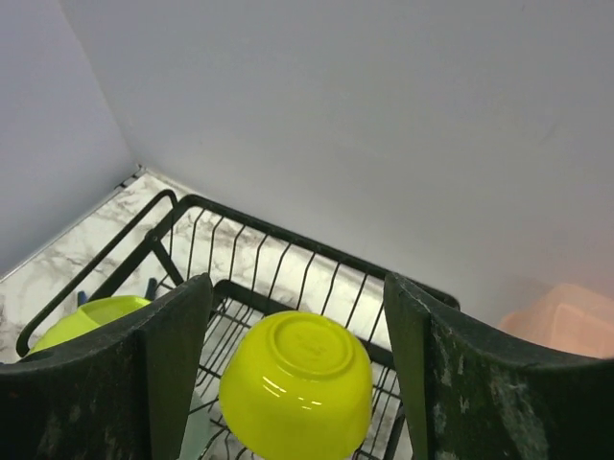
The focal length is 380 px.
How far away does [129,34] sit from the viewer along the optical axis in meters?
0.520

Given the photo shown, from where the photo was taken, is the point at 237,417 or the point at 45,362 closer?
the point at 45,362

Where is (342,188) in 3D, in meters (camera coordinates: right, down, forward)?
(0.042, -0.058, 0.494)

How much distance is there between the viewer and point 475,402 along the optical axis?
6.6cm

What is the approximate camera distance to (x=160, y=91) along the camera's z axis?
570 mm

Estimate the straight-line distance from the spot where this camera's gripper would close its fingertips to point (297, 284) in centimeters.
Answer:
44.5

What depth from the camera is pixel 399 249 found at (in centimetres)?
51.5

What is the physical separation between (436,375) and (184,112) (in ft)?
1.890

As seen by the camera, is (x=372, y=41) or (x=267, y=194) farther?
(x=267, y=194)

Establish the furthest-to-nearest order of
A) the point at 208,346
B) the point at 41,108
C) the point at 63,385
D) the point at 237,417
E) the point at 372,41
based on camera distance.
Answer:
the point at 41,108 > the point at 208,346 > the point at 372,41 > the point at 237,417 > the point at 63,385

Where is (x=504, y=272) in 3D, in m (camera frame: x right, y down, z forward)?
(0.227, 0.047, 0.438)

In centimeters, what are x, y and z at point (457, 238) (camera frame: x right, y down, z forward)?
(17.3, 0.6, 44.2)

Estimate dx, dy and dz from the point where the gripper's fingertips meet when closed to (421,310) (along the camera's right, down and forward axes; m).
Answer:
(0.036, 0.001, -0.048)

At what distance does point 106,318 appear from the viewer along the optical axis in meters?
0.254

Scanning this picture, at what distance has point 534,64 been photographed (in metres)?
0.282

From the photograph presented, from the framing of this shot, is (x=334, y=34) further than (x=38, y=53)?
No

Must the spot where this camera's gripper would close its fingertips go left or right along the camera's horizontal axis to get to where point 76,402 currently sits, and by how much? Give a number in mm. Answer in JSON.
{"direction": "left", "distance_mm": 35}

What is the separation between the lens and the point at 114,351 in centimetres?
7.8

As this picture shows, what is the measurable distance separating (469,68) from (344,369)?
259 mm

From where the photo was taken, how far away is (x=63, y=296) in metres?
0.286

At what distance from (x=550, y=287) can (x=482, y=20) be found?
293mm

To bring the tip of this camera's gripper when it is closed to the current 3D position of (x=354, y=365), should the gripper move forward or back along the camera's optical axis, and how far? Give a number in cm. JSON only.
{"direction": "forward", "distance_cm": 9.7}

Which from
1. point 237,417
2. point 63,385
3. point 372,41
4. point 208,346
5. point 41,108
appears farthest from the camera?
point 41,108

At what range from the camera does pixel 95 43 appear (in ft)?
1.884

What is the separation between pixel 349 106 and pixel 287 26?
0.333 ft

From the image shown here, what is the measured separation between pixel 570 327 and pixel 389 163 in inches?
9.18

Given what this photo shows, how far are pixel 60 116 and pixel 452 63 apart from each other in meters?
0.611
